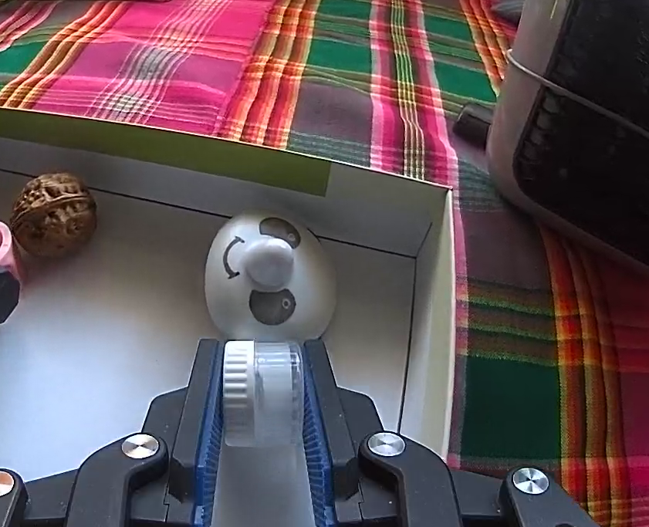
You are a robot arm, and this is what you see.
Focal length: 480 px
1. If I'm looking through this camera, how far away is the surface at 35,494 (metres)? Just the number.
0.063
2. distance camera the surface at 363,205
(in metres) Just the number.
0.146
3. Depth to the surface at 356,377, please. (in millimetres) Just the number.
134
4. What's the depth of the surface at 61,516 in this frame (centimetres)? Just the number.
6.0
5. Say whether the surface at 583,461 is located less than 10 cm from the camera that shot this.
Nope.
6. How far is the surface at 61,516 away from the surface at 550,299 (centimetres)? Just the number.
16.5
